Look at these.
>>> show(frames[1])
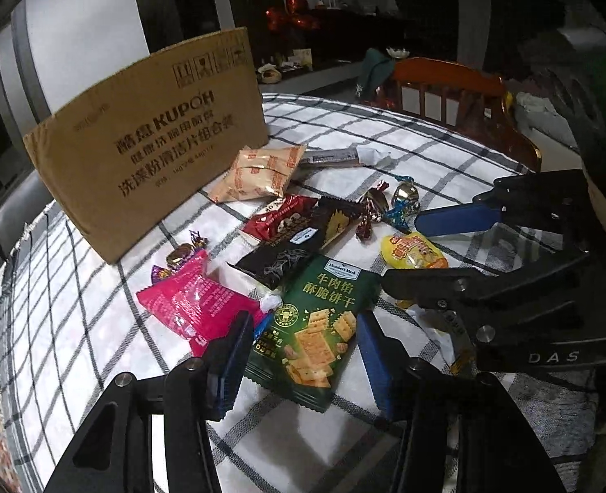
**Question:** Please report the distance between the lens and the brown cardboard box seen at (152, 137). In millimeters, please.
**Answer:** 173 millimeters

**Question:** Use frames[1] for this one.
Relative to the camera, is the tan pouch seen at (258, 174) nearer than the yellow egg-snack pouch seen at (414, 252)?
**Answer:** nope

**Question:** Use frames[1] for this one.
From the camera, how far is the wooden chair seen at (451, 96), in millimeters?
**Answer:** 439 millimeters

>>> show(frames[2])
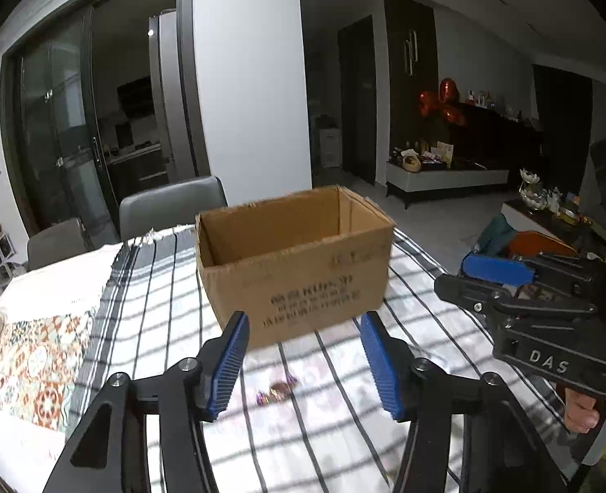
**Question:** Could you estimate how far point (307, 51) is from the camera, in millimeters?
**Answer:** 2901 millimeters

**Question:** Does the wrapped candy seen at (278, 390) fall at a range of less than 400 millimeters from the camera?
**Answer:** yep

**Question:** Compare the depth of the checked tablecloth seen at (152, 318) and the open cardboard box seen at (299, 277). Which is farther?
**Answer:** the checked tablecloth

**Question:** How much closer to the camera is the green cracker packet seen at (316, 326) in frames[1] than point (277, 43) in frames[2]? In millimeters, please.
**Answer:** 907 millimeters

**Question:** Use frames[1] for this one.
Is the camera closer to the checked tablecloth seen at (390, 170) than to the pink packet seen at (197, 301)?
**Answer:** nope

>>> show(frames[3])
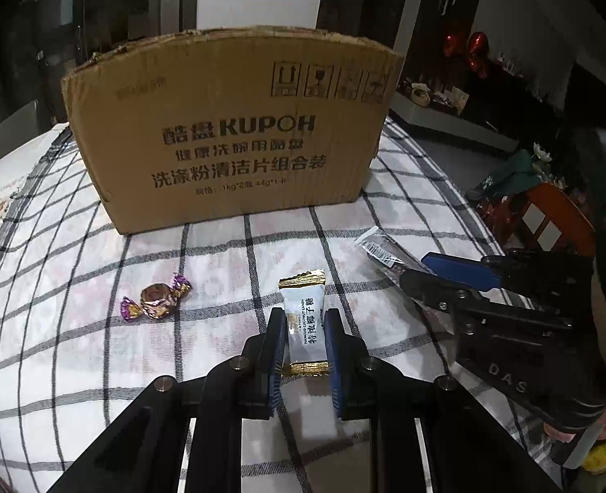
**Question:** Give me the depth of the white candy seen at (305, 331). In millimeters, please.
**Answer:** 118 millimeters

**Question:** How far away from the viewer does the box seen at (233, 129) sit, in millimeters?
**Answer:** 147 millimeters

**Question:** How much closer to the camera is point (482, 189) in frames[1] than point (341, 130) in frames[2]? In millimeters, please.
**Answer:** 3103 millimeters

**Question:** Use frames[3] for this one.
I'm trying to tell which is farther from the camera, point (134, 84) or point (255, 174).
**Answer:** point (255, 174)

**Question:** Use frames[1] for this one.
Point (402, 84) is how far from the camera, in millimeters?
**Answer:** 454 millimeters

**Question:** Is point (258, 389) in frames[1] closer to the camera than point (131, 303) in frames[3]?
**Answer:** yep

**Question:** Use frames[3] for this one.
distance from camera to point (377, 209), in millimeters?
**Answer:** 245 millimeters

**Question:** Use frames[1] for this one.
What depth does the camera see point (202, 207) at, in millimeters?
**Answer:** 225 millimeters

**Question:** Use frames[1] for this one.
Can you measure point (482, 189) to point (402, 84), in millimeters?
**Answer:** 407 millimeters

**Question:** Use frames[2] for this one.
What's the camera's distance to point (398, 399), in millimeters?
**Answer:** 66 millimeters

